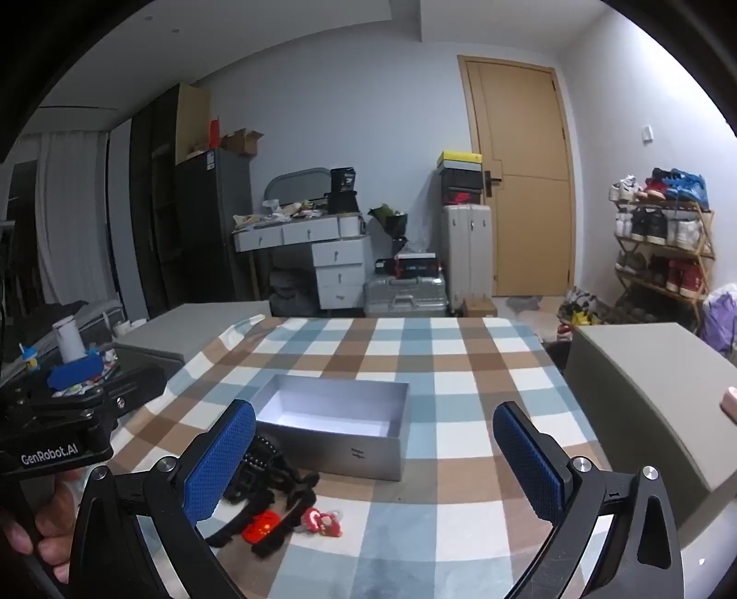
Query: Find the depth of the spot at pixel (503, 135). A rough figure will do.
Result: 1739 millimetres
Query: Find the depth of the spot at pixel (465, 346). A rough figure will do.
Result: 531 millimetres
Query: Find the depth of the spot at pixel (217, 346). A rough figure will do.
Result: 564 millimetres
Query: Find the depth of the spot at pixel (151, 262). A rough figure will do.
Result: 2053 millimetres
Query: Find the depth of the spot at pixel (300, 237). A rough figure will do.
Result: 1776 millimetres
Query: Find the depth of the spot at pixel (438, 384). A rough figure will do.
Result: 420 millimetres
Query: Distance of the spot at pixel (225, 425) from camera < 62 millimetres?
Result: no
